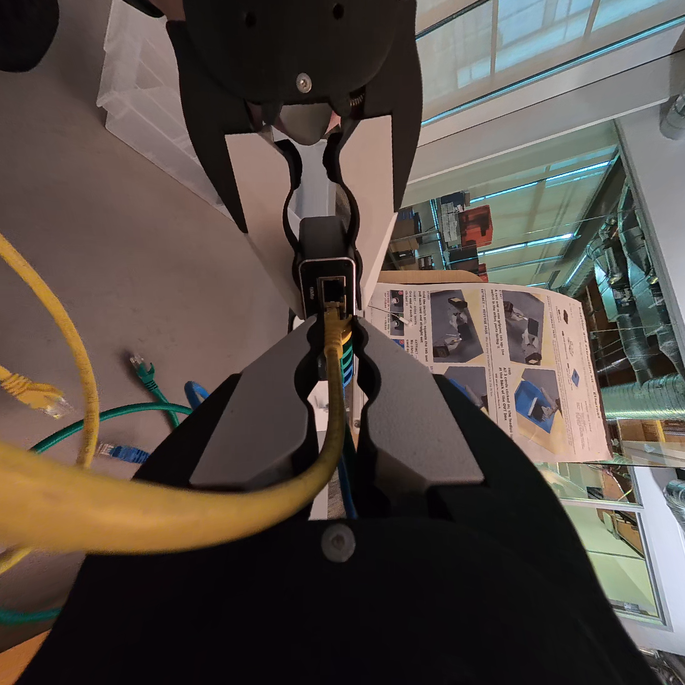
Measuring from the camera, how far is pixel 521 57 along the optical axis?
244.5 cm

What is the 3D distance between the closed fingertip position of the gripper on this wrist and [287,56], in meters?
0.106

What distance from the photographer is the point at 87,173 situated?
264 mm

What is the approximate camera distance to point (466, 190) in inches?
130.68

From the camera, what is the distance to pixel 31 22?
224 mm

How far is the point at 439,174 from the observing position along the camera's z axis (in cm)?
320.1

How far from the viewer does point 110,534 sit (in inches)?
1.43

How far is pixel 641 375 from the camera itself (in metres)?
3.367

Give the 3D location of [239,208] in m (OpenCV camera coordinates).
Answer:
(-0.049, -0.064, 0.136)

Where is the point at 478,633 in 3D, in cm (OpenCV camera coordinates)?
(1.9, 4.1, 4.1)

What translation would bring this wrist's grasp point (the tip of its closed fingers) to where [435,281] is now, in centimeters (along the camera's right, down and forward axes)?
(16.5, -9.6, 35.0)

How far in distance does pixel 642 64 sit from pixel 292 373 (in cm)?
414.2

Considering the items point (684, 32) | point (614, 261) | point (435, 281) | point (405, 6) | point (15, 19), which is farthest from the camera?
point (614, 261)

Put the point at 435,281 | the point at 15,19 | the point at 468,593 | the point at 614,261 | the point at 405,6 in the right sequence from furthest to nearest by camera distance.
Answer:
the point at 614,261, the point at 435,281, the point at 15,19, the point at 405,6, the point at 468,593

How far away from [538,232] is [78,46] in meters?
5.859

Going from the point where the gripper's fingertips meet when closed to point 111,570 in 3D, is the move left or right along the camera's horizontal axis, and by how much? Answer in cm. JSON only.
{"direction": "left", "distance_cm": 3.9}

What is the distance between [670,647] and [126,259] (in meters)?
4.773

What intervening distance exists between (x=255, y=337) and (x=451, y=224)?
349.4cm

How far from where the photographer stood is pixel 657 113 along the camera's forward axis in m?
2.388

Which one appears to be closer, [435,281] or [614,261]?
[435,281]

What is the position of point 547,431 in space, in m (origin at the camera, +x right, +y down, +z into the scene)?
(0.310, 0.134, 0.434)

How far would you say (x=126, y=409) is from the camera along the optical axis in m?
0.251

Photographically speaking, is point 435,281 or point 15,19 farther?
point 435,281

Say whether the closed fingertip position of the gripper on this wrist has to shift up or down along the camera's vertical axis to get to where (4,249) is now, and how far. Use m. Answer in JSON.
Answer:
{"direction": "up", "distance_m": 0.031}

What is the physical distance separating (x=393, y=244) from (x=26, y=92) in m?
3.846

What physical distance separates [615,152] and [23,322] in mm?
5033

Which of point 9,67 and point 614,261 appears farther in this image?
point 614,261
